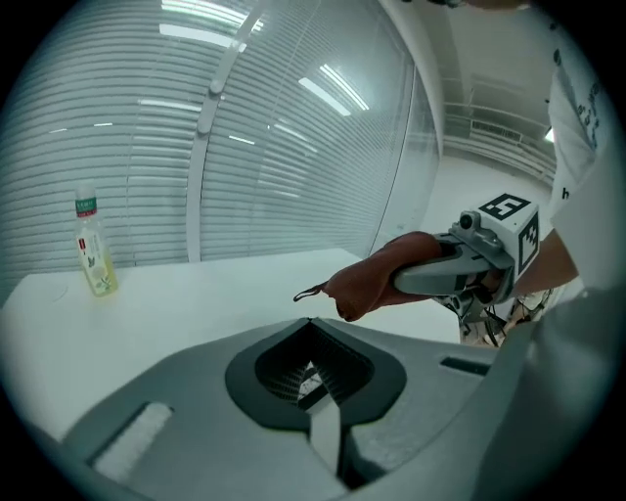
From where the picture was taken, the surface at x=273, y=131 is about 36.0 centimetres away.
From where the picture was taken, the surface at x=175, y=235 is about 30.3 centimetres away.
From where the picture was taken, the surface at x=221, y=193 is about 34.2 centimetres away.
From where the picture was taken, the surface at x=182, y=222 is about 30.5 centimetres away.
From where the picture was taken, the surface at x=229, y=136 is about 29.4 centimetres away.
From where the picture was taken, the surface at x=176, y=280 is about 26.0 centimetres away.
